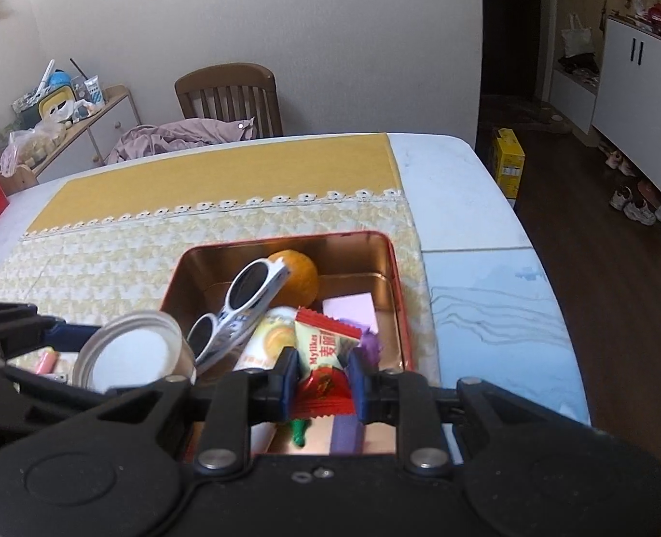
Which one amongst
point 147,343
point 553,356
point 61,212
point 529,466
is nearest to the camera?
point 529,466

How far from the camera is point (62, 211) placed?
53.7 centimetres

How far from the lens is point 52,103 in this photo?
0.84 metres

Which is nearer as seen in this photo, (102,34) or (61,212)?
(61,212)

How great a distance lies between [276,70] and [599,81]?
209.3 centimetres

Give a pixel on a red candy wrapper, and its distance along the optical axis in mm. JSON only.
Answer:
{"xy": [324, 387], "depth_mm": 125}

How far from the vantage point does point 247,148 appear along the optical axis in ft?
1.87

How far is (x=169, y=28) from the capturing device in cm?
95.1

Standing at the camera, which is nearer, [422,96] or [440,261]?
[440,261]

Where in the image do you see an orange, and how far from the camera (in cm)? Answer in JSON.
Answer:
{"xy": [301, 269], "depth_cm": 28.7}

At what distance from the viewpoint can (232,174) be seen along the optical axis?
514mm

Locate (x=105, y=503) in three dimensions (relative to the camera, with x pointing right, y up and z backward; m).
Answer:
(-0.034, -0.036, -0.038)

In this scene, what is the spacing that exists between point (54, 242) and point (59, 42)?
1126 millimetres

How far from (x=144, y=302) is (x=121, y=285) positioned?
55 mm

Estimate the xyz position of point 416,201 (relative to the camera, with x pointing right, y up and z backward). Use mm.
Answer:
(105, 82, -425)

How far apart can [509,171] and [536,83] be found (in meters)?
1.80

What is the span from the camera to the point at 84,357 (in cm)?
17.6

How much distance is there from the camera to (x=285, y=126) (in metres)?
1.25

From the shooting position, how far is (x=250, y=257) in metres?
0.32
